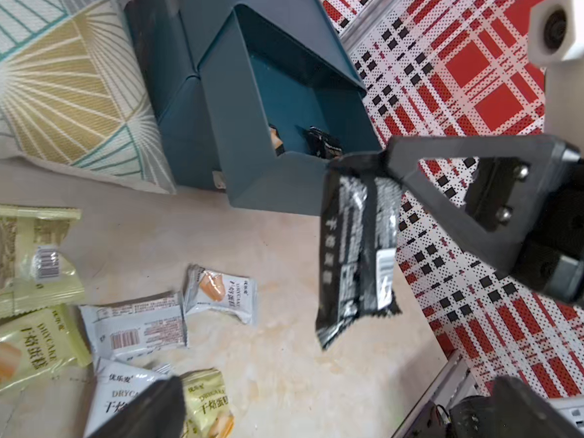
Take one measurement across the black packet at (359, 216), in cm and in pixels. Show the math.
Actual size: about 7.4 cm
Opposite edges: (358, 318), (360, 154)
Apparent size = sqrt((360 - 358)^2 + (318 - 154)^2) = 164 px
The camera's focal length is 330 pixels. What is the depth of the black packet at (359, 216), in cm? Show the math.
Depth = focal length * actual size / apparent size = 330 * 7.4 / 164 = 14.9 cm
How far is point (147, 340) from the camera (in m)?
0.286
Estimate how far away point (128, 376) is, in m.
0.260
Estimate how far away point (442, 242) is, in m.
0.755
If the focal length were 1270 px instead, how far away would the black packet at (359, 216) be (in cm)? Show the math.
Depth = focal length * actual size / apparent size = 1270 * 7.4 / 164 = 57.3 cm
